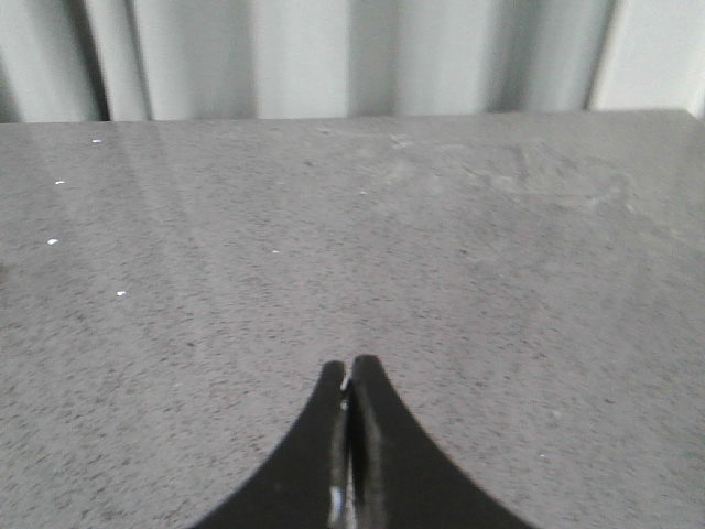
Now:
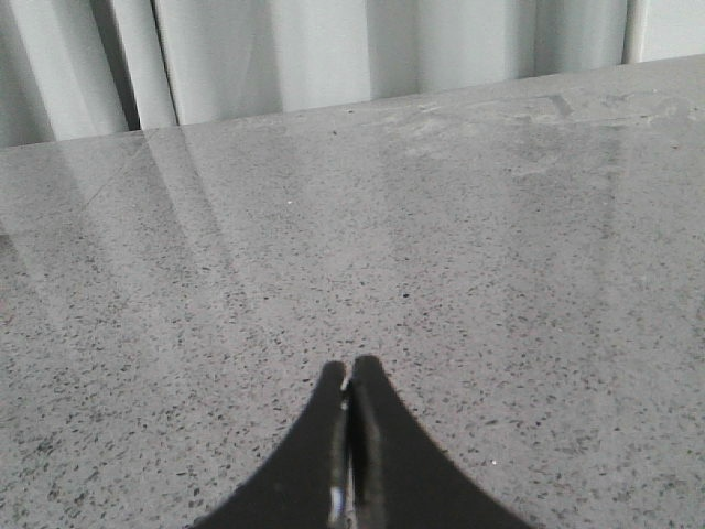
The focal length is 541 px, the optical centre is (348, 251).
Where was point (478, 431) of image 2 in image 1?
out of view
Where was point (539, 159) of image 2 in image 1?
[491, 241]
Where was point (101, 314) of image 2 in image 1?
[94, 396]
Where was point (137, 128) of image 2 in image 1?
[108, 117]
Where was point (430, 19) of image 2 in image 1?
[412, 47]
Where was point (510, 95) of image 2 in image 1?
[477, 137]
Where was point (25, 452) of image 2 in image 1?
out of view
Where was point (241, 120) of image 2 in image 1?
[215, 123]
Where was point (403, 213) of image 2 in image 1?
[368, 297]
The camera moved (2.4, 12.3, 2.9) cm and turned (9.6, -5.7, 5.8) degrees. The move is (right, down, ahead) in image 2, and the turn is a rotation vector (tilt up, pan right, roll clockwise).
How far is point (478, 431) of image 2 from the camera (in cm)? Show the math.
Match in image 1: out of view, so can't triangulate
Estimated depth ≈ 19.7 cm
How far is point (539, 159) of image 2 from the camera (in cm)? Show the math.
Match in image 1: (491, 241)
Lens distortion: small
With the camera's turn undone = (491, 241) rotated by (-9.6, 5.7, -5.8) degrees = (555, 315)
Parallax in y = 315 - 159 = 156 px
Pixels from centre = 315 - 251 = 64 px
Depth = (focal length * move down - pixels from centre * move ahead) / parallax = (541 * 12.3 - 64 * 2.9) / 156 = (6654.3 - 185.6) / 156 = 6468.7 / 156 = 41.5 cm
